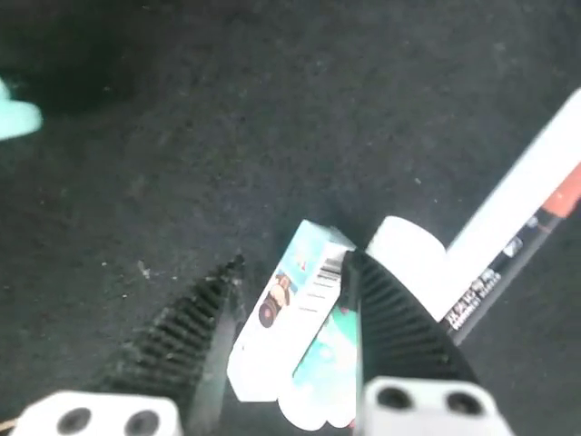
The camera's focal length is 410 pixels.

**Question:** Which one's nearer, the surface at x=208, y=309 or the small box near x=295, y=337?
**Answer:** surface at x=208, y=309

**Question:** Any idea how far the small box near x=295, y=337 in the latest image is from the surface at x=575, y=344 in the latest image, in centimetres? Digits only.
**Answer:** 10.3

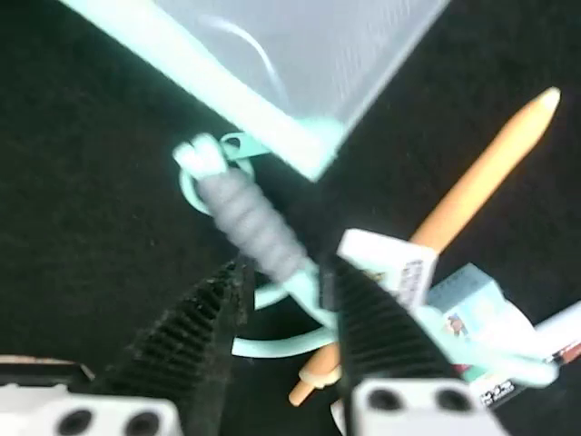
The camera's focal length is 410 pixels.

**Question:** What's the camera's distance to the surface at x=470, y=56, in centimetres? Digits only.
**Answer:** 13.4

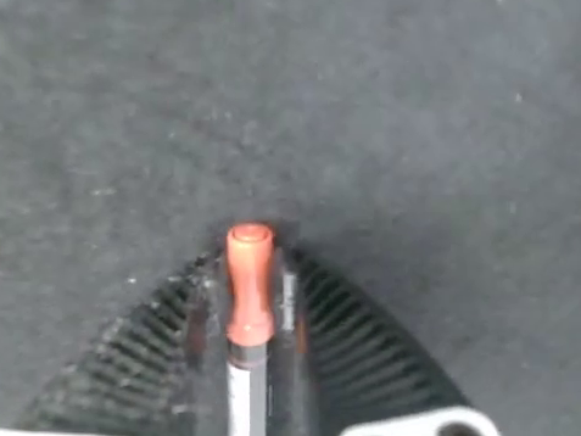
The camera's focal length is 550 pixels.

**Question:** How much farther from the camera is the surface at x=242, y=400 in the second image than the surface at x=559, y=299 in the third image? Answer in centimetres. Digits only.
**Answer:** 2.6

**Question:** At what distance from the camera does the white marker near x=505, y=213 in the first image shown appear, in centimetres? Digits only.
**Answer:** 12.3

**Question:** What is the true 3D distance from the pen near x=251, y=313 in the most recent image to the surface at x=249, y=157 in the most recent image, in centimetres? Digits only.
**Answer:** 3.4

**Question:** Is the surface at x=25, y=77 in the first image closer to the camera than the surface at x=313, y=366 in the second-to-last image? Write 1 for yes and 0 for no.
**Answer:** 1

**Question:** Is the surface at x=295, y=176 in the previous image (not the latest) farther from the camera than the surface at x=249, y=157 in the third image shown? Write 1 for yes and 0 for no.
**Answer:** 1

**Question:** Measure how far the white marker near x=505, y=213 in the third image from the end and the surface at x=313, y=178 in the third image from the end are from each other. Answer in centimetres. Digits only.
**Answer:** 5.8

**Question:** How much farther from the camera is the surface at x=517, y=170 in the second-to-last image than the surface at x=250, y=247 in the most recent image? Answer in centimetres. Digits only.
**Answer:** 3.4

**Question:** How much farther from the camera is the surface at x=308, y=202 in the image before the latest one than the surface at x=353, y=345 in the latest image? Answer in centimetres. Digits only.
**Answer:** 4.0

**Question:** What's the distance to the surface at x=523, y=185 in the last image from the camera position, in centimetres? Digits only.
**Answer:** 11.7

